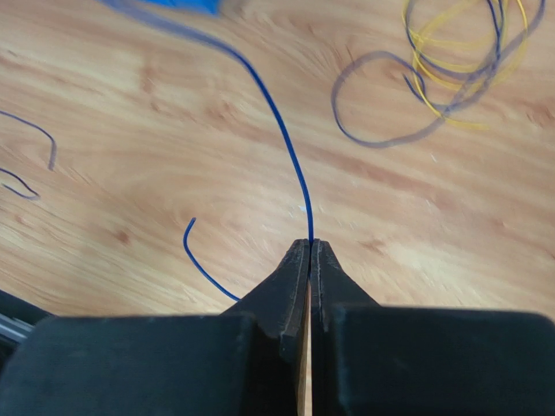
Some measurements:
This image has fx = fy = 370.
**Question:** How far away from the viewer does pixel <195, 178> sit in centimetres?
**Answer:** 38.5

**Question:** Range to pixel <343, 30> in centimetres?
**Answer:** 33.8

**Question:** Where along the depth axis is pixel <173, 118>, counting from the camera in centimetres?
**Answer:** 38.7

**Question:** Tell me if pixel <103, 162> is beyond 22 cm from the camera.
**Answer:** Yes.

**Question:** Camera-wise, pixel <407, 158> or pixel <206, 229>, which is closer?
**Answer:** pixel <407, 158>

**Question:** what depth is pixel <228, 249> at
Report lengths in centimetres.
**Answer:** 38.2

